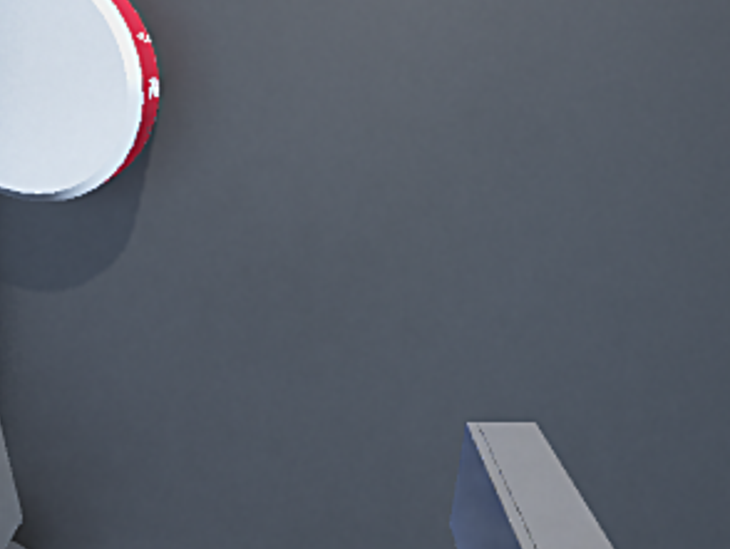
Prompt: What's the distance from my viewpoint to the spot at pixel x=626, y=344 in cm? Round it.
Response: 31 cm.

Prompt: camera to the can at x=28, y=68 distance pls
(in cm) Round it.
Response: 21 cm.

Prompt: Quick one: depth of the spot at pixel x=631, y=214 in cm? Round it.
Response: 29 cm.

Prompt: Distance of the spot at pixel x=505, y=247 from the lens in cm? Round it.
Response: 29 cm.

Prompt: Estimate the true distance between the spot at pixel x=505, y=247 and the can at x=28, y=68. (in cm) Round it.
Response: 20 cm.

